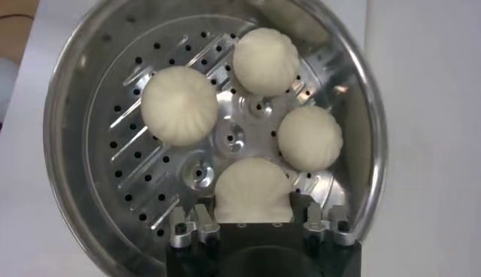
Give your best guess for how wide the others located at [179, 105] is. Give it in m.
Close to 0.071 m.
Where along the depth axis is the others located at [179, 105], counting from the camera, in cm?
Looks like 21.2 cm.
